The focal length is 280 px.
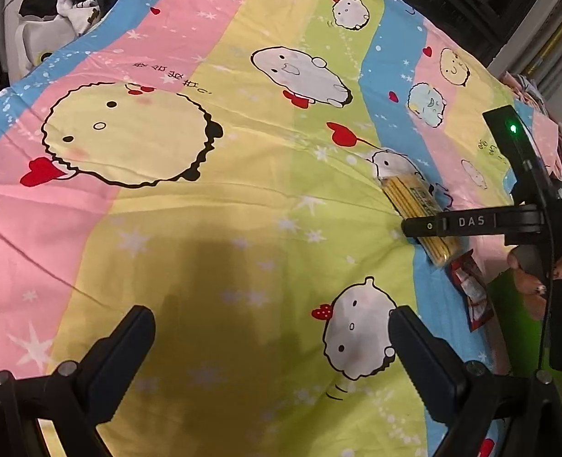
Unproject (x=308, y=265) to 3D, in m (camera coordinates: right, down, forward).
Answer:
(0.019, 0.025, 0.189)

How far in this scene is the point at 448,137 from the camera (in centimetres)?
50.4

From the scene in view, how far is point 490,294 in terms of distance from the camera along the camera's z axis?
262mm

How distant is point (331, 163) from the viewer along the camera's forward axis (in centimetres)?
26.3

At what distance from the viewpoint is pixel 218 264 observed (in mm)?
163

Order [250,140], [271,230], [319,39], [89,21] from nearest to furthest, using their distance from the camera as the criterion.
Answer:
[271,230], [250,140], [89,21], [319,39]

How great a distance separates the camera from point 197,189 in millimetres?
184

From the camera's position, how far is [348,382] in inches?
5.89

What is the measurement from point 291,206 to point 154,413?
0.166 m

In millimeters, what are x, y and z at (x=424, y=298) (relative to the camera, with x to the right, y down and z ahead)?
(125, 60, 215)

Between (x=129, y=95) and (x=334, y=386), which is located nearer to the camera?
(x=334, y=386)

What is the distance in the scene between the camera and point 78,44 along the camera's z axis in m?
0.210

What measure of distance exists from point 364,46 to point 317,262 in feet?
1.466

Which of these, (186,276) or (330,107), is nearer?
(186,276)

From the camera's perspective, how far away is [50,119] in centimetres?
15.3

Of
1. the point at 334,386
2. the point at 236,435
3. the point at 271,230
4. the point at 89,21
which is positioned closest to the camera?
the point at 236,435

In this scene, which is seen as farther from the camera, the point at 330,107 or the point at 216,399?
the point at 330,107

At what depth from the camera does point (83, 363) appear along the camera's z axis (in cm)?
6.2

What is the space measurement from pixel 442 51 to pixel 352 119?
380 millimetres

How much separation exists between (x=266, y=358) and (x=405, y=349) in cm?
8.0

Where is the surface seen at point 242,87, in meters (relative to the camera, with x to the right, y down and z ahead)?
(-0.042, -0.157, 0.284)

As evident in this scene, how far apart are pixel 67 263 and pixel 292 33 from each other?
461mm

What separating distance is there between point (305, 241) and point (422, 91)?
0.487 metres
